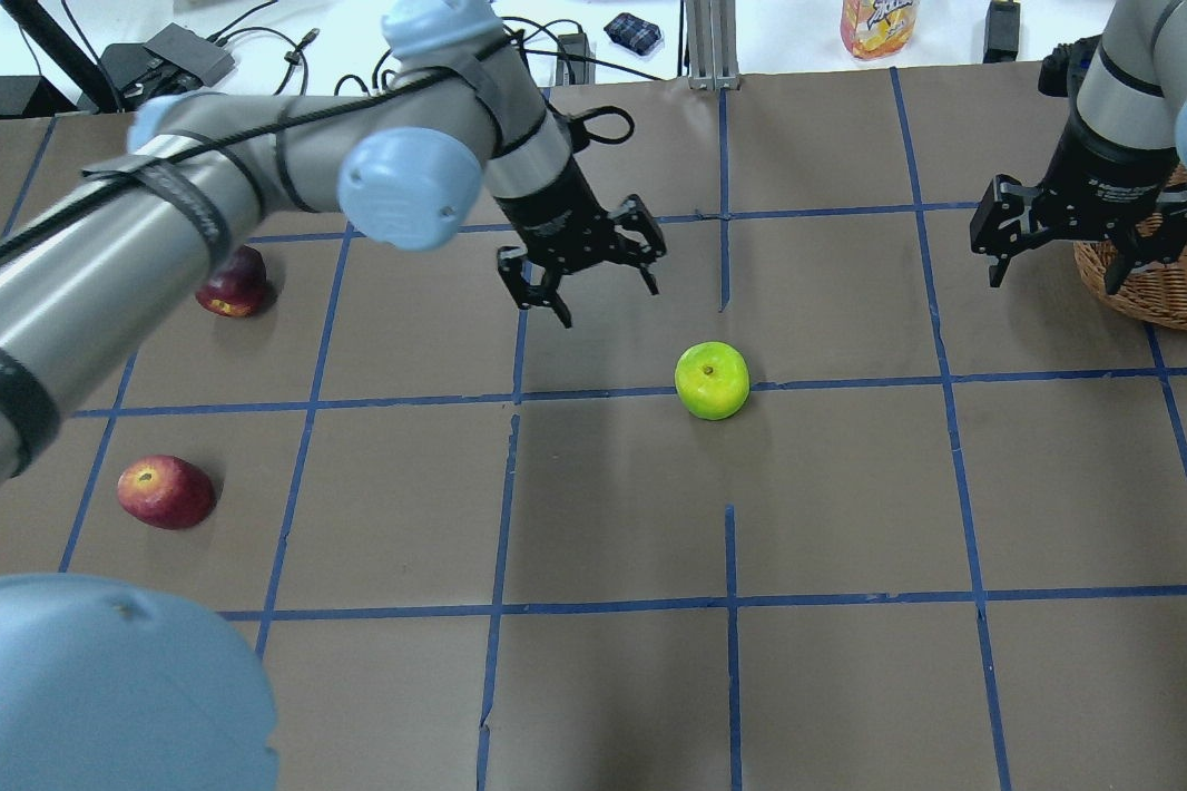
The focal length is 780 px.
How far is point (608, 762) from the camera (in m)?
0.734
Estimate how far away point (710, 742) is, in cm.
72.9
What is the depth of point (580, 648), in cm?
77.4
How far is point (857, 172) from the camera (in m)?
0.995
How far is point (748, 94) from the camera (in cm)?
105.9
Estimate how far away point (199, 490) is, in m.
0.835
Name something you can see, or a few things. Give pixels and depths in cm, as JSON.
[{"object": "aluminium frame post", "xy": [712, 41], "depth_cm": 99.5}]
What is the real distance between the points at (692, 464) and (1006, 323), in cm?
39.9
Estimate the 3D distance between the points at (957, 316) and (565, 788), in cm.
64.9
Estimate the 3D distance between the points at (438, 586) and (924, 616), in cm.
49.6
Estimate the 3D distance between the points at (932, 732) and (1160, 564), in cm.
28.8
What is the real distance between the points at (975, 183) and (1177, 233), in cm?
45.4
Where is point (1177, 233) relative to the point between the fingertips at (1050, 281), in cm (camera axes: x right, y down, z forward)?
5.5, -2.2, -8.2
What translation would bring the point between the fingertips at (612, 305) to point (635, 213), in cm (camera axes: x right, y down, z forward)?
3.1, -6.9, -9.4
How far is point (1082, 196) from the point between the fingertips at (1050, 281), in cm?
13.0
